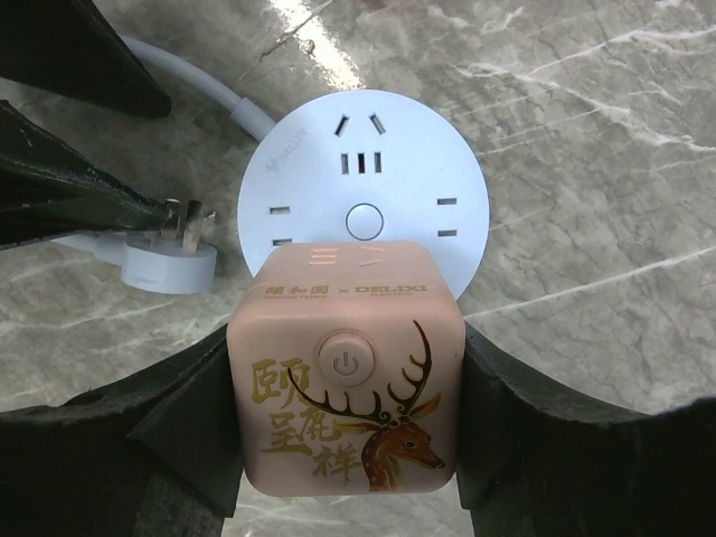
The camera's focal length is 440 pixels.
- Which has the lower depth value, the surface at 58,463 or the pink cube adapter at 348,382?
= surface at 58,463
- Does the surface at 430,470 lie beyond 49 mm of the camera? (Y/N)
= Y
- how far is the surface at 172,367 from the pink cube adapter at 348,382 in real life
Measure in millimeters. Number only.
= 39
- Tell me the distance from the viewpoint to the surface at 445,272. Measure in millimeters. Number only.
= 179
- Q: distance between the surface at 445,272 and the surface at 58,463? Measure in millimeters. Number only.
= 145
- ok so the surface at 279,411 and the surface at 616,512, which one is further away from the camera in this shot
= surface at 279,411
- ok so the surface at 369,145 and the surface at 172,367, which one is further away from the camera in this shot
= surface at 369,145
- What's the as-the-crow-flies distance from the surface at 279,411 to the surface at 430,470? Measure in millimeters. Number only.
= 41
